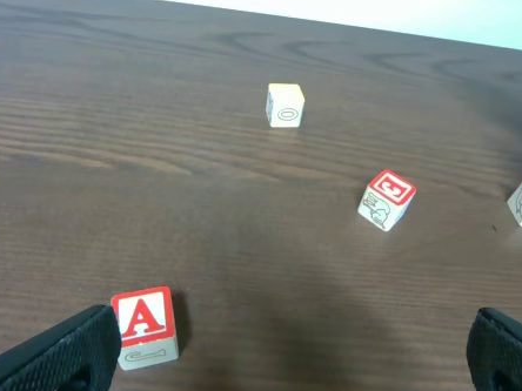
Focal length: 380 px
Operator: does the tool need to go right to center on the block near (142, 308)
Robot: No
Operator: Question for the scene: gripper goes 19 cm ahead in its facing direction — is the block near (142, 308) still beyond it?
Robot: No
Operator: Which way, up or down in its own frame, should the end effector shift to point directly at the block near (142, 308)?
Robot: Down
